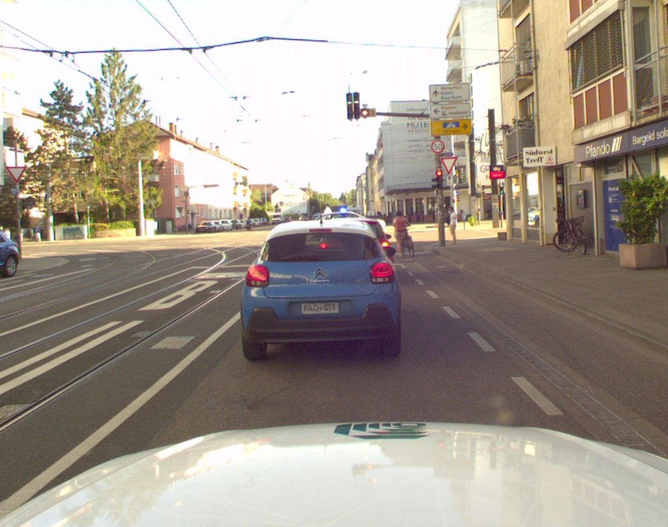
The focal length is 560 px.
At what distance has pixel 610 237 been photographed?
13884 mm

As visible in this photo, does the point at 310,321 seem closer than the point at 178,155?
Yes

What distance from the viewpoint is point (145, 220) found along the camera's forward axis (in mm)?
62631

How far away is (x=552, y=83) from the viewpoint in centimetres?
1669

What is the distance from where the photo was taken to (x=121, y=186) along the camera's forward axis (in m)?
61.4

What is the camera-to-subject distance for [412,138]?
72.4 meters

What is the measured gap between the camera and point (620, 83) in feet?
37.6

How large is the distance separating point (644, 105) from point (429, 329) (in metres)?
7.22

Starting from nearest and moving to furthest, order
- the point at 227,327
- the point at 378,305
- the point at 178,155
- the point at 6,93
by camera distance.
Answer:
the point at 378,305, the point at 227,327, the point at 6,93, the point at 178,155

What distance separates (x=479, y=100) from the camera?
60261mm

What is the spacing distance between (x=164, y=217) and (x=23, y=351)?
6319 cm

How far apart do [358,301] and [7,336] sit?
17.1 feet

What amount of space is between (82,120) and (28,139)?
10.3 metres

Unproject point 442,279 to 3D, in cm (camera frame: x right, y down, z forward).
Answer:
(257, 34, 1301)

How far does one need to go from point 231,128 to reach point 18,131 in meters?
30.6

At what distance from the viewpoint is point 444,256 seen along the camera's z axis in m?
18.7

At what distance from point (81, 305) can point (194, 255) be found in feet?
41.2

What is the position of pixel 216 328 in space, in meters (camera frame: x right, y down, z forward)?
(-1.60, 0.86, 8.11)

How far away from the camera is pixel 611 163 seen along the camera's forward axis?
46.0 ft

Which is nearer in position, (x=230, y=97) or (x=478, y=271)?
(x=478, y=271)

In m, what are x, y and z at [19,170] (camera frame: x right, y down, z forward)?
(-13.50, -4.06, 25.07)

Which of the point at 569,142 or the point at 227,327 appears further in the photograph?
the point at 569,142

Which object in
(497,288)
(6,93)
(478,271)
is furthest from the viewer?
(6,93)
